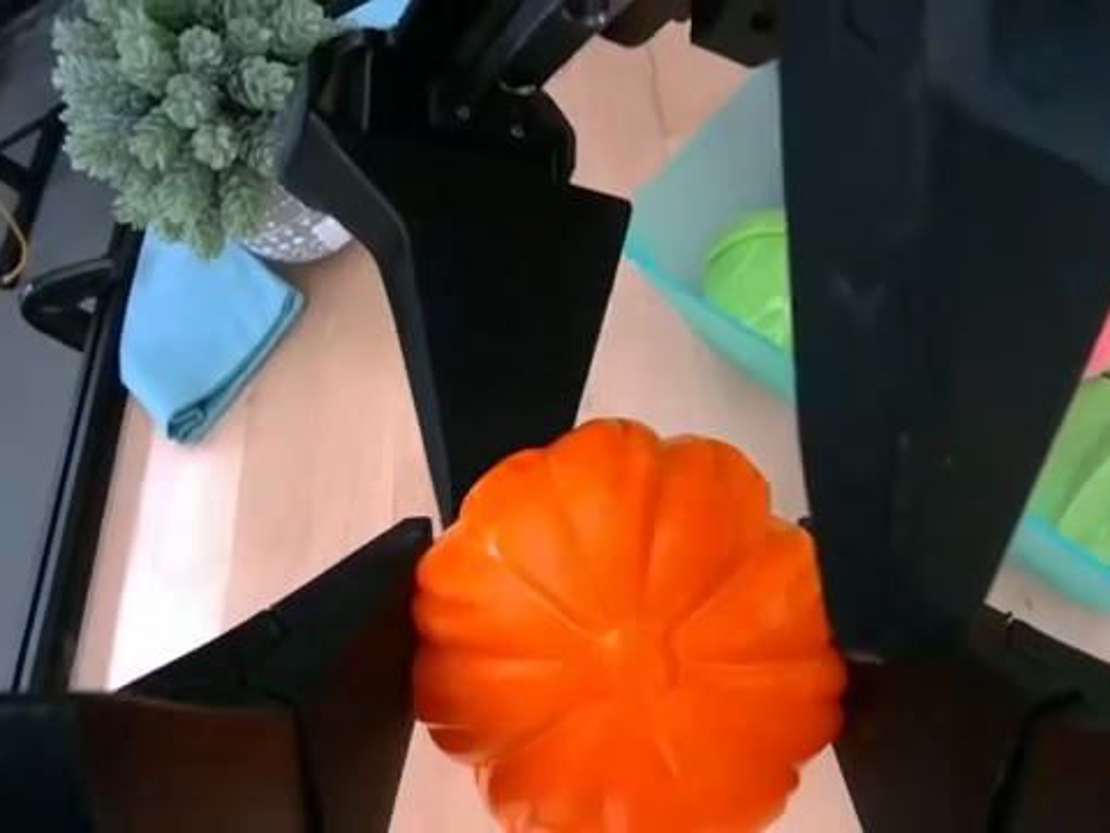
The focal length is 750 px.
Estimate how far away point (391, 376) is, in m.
0.35
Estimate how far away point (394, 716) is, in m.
0.08
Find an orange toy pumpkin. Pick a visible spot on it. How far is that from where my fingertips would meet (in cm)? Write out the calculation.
Where the fingertips would meet: pixel (619, 555), depth: about 11.0 cm
Orange toy pumpkin: pixel (632, 674), depth: about 6.9 cm
Forward = object depth - fingertip depth = 6.9 - 11.0 = -4.1 cm
Right of the fingertips: about -0.3 cm
Down from the fingertips: about 0.4 cm
Total distance = sqrt(forward^2 + right^2 + down^2) = sqrt((-4.1)^2 + (-0.3)^2 + 0.4^2) = 4.1 cm
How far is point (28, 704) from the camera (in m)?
0.04
